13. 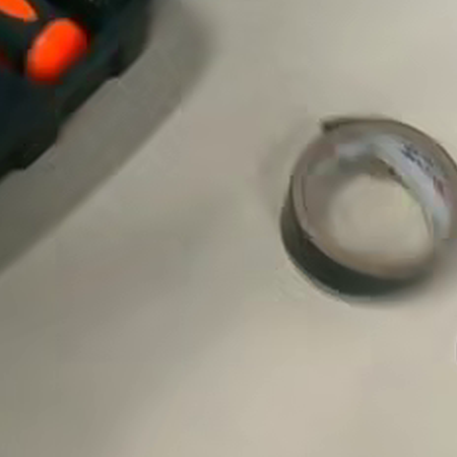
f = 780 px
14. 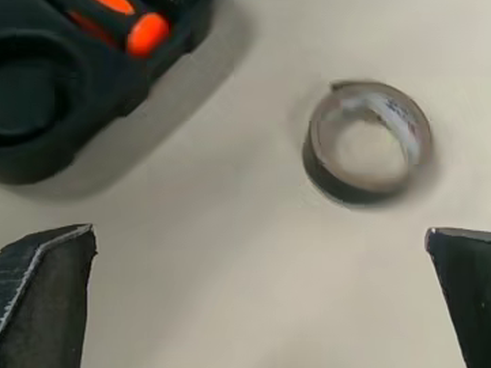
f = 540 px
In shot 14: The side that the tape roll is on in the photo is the right.
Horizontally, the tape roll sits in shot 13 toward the right.
